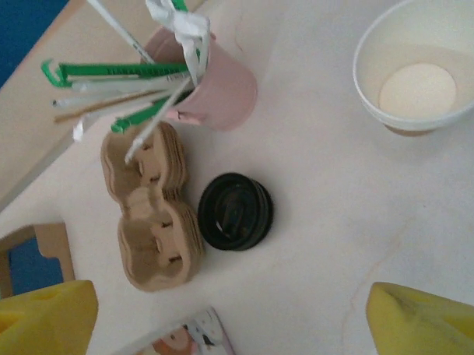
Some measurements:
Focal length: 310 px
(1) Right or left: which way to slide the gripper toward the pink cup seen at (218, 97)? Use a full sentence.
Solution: To line up with the pink cup seen at (218, 97), the gripper must shift left.
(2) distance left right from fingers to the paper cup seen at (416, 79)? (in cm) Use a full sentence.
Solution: For the fingers to line up with the paper cup seen at (416, 79), the hand should shift 17 cm right.
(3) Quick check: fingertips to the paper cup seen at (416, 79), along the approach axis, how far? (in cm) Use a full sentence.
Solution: Only counting the approach direction, the paper cup seen at (416, 79) is forward of the fingertip plane by 22 cm.
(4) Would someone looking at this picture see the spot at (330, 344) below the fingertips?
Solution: Yes.
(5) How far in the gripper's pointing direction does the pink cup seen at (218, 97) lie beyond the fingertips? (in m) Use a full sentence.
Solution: Along the tool axis, the pink cup seen at (218, 97) sits beyond the tool tip by 0.27 m.
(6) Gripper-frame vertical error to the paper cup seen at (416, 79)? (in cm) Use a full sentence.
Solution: The gripper's vertical error to the paper cup seen at (416, 79), expressed in its own frame, is 4 cm up.
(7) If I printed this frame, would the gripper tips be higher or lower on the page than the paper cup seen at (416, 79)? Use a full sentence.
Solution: In the frame, the gripper tips appear lower than the paper cup seen at (416, 79).
